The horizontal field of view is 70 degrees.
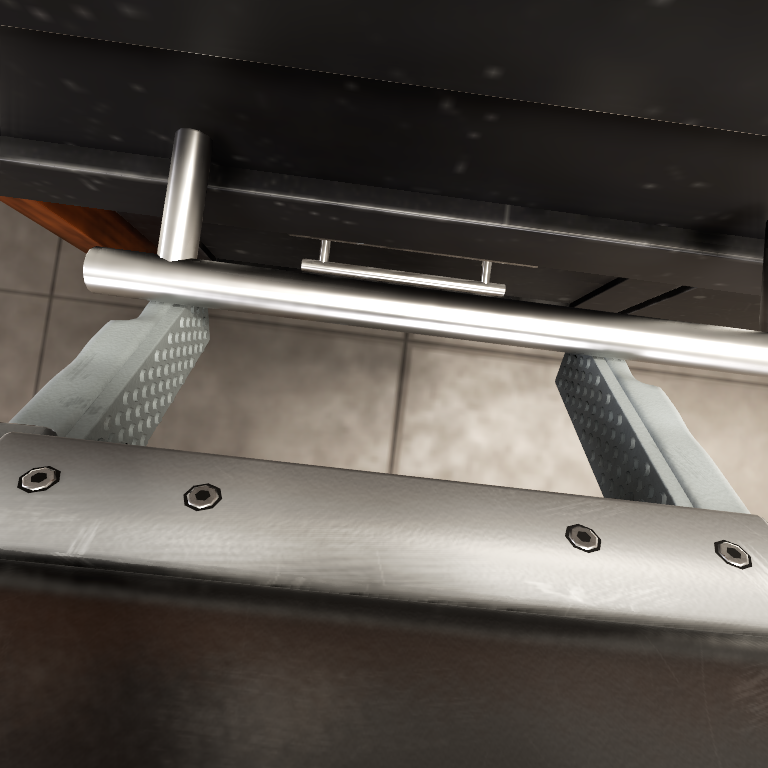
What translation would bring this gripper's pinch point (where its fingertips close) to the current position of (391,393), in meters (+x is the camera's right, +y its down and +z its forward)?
(0.011, 0.032, 0.766)

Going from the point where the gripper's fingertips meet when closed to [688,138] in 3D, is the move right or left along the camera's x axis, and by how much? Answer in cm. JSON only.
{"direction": "right", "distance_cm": 7.1}

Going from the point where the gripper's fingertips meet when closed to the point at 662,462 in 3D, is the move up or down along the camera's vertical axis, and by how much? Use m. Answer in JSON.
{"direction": "down", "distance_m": 0.031}

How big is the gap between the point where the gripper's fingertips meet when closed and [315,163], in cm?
5.6

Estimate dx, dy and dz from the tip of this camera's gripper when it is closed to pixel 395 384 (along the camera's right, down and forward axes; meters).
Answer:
(0.018, 0.016, 0.768)

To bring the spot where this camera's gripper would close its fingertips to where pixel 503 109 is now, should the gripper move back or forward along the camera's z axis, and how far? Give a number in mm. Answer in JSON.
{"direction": "back", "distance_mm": 36}

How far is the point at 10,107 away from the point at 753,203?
0.214 m

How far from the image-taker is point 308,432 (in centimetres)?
91.8

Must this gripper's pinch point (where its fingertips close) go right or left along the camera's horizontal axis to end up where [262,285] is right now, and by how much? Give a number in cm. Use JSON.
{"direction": "left", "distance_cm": 3.1}

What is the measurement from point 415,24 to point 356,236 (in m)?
0.112

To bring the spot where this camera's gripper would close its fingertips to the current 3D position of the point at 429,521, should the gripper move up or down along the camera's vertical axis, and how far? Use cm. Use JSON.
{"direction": "down", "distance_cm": 3.3}

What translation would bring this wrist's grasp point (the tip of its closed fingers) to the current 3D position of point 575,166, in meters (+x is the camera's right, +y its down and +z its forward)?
(0.051, -0.044, -0.014)

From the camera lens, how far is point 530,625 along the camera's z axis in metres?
0.060

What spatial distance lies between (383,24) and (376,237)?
0.357 feet

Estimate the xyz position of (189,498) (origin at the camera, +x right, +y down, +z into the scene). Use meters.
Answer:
(-0.025, 0.015, 0.070)

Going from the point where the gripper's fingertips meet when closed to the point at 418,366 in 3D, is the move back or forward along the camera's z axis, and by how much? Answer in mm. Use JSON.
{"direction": "forward", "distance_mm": 772}

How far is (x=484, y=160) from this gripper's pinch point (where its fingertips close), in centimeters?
5.5

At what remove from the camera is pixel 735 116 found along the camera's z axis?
108 mm

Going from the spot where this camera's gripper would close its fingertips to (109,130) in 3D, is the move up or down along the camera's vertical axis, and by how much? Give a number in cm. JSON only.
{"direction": "up", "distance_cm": 5.9}

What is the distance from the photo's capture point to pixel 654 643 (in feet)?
0.198
